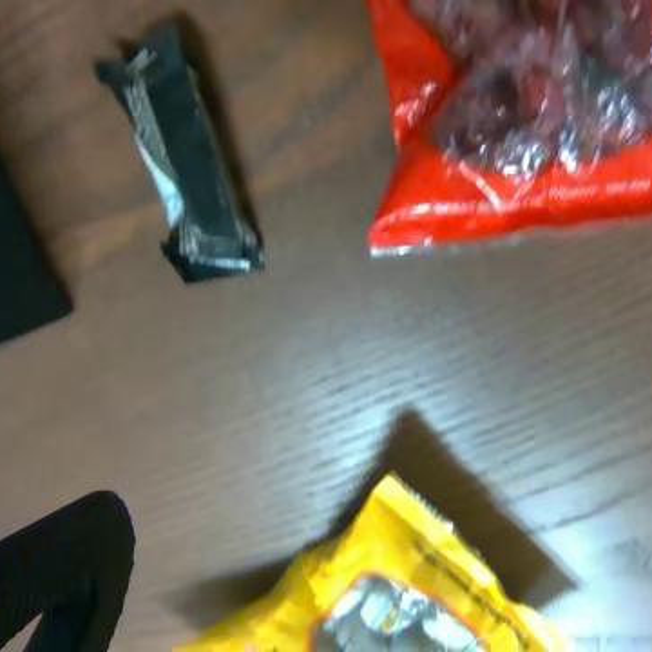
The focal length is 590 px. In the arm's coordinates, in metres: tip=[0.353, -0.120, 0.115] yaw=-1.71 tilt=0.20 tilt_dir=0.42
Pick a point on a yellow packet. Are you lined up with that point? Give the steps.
Yellow packet: pixel (381, 598)
Going straight down, the gripper lands at: (452, 330)
Error right in the picture ≈ -0.023 m
Error up in the picture ≈ -0.098 m
Picture right, in the arm's axes = (cos(yaw), sin(yaw)) = (cos(-1.71), sin(-1.71)) = (-0.139, -0.990)
Picture up, in the arm's axes = (-sin(yaw), cos(yaw)) = (0.990, -0.139)
Move = error right × picture right + error up × picture up = -0.023 × (-0.139, -0.990) + (-0.098) × (0.990, -0.139) = (-0.094, 0.036) m
New position = tip + move = (0.353, -0.120) + (-0.094, 0.036) = (0.259, -0.084) m
Distance to move = √((-0.094)² + 0.036²) = 0.101 m
Lined up (within 0.02 m)? 0.101 ≥ 0.02, so no
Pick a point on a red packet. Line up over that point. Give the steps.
Red packet: pixel (553, 118)
Going straight down, the gripper lands at: (452, 330)
Error right in the picture ≈ 0.027 m
Error up in the picture ≈ 0.071 m
Picture right, in the arm's axes = (cos(yaw), sin(yaw)) = (cos(-1.71), sin(-1.71)) = (-0.139, -0.990)
Picture up, in the arm's axes = (-sin(yaw), cos(yaw)) = (0.990, -0.139)
Move = error right × picture right + error up × picture up = 0.027 × (-0.139, -0.990) + 0.071 × (0.990, -0.139) = (0.067, -0.037) m
New position = tip + move = (0.353, -0.120) + (0.067, -0.037) = (0.420, -0.157) m
Distance to move = √(0.067² + (-0.037)²) = 0.077 m
Lined up already (within 0.02 m)? 0.077 ≥ 0.02, so no
